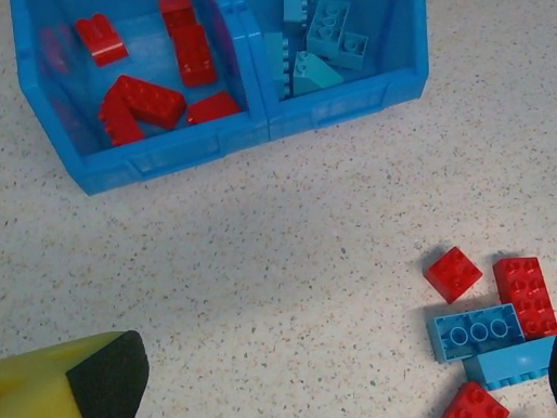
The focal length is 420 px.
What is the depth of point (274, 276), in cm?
33.9
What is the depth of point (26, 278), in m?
0.323
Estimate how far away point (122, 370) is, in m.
0.084
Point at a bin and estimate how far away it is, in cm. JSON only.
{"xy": [181, 153], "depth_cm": 33.7}
